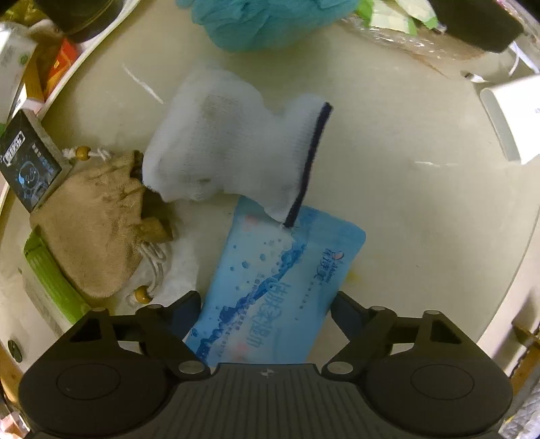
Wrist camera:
### Give me the depth of the spot at column 345, row 214. In m, please.
0.144

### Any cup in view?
no

### So how far away from us is the tan pouch in this picture in m?
0.127

### Guess how far the table at column 421, row 209 is from the lens. In m, please.
0.144

### Where in the image can you see the teal puff?
column 263, row 20

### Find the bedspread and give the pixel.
not in the image

